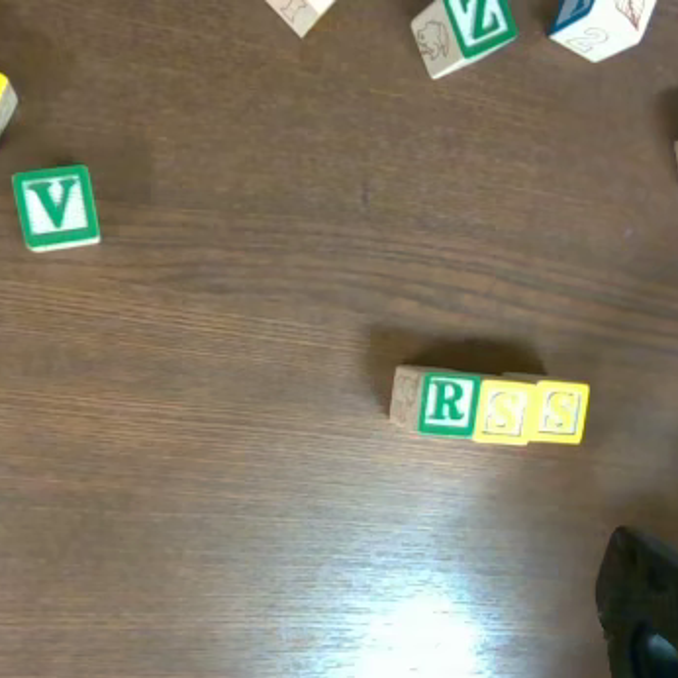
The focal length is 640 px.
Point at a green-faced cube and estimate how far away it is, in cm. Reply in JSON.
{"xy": [55, 189], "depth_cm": 25.7}
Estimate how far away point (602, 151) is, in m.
0.340
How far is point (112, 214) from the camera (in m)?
0.292
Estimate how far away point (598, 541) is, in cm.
36.4
